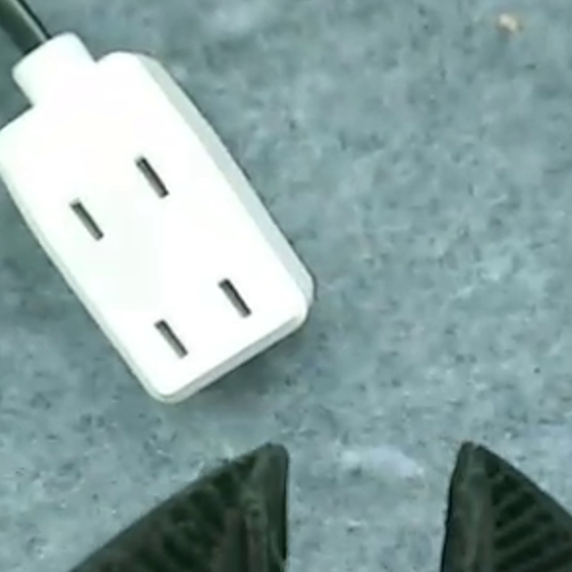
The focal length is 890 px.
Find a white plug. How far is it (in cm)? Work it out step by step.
Position in the image: (129, 188)
Opposite edges: (35, 52), (245, 360)
Size in the image = √((245 - 35)² + (360 - 52)²) = 373 px
Actual size ≈ 5.7 cm
Distance from the camera = focal length × actual size / size in the image = 890 × 5.7 / 373 = 13.6 cm
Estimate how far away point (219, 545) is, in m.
0.106
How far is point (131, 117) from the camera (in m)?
0.130
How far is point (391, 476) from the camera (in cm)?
16.1
